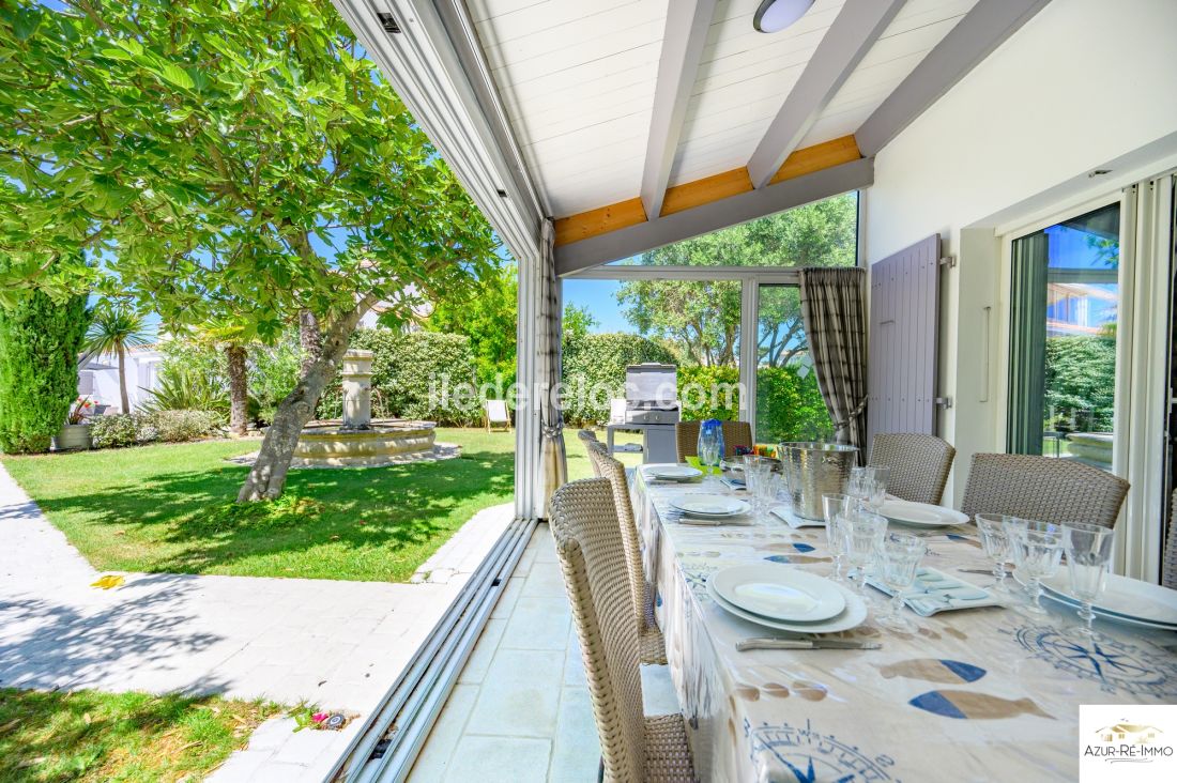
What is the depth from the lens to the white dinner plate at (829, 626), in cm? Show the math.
Edge pixels: (716, 603), (867, 609)
Real size parallel to the image plane ≈ 24.0 cm
Apparent size = √((867 - 716)² + (609 - 603)²) = 151 px
Focal length ≈ 500 px
Depth = focal length × real size / apparent size = 500 × 24.0 / 151 = 79.5 cm
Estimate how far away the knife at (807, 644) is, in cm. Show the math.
Edge pixels: (735, 645), (878, 643)
Real size parallel to the image plane ≈ 21.3 cm
Apparent size = √((878 - 735)² + (645 - 643)²) = 143 px
Depth = focal length × real size / apparent size = 500 × 21.3 / 143 = 74.5 cm
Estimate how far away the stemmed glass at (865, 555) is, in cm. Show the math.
Edge pixels: (882, 516), (857, 591)
Real size parallel to the image plane ≈ 15.1 cm
Apparent size = √((882 - 857)² + (591 - 516)²) = 79 px
Depth = focal length × real size / apparent size = 500 × 15.1 / 79 = 95.6 cm
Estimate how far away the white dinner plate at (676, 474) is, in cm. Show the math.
Edge pixels: (642, 472), (702, 472)
Real size parallel to the image plane ≈ 26.4 cm
Apparent size = 702 - 642 = 60 px
Depth = focal length × real size / apparent size = 500 × 26.4 / 60 = 220.0 cm
